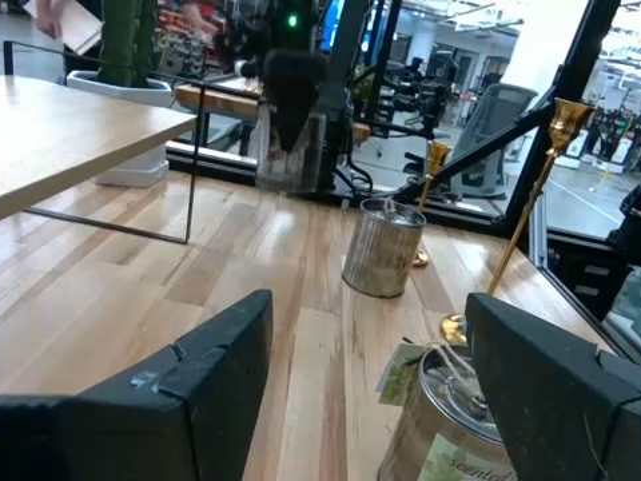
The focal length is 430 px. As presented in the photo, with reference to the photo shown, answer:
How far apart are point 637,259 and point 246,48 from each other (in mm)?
853

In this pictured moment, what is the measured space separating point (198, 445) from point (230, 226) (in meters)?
0.53

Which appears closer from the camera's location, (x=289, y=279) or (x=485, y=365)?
(x=485, y=365)

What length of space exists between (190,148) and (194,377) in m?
0.80

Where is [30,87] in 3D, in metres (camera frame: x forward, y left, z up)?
(0.418, 0.277, 0.146)

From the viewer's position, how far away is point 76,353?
1.054 feet

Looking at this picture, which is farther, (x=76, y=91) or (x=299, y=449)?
(x=76, y=91)

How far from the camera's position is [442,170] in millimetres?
783

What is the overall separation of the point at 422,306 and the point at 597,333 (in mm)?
234

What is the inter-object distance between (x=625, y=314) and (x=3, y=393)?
146.71 inches

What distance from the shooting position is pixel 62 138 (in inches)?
11.60

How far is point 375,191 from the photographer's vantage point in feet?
2.71

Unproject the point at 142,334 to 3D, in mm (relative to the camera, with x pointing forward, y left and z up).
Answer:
(353, 144, -76)

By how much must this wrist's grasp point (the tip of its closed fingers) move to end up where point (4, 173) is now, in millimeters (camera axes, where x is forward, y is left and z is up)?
(116, 175, 55)

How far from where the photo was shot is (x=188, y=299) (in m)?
0.41

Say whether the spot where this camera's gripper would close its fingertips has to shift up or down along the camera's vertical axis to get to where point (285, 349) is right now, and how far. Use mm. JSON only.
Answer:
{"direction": "down", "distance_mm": 73}

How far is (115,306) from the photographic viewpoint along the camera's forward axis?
378 mm

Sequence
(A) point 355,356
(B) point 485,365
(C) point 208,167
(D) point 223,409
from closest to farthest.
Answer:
(D) point 223,409 < (B) point 485,365 < (A) point 355,356 < (C) point 208,167

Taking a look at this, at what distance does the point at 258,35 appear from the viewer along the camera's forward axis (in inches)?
18.17

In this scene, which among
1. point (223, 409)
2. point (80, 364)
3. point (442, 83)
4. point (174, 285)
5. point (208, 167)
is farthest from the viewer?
point (442, 83)

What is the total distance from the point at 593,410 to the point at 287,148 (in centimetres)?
45.6

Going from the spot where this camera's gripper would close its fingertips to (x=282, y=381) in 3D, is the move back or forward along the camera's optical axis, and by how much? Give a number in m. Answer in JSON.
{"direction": "forward", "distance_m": 0.226}

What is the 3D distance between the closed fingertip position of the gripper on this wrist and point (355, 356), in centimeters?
28.4

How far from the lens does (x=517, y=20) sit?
2964mm

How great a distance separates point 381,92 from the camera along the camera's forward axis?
2425 millimetres

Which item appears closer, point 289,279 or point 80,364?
point 80,364

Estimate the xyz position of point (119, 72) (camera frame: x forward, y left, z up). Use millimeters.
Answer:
(588, 270, 226)
